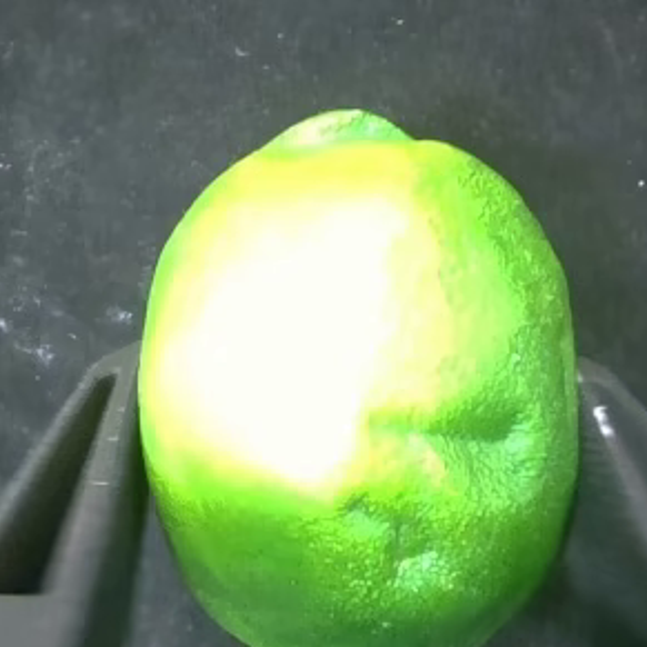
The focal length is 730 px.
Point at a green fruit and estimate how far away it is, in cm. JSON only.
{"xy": [359, 421], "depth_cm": 8.4}
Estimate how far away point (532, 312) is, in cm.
9.4
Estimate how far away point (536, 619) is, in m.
0.137
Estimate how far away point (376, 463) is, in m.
0.085
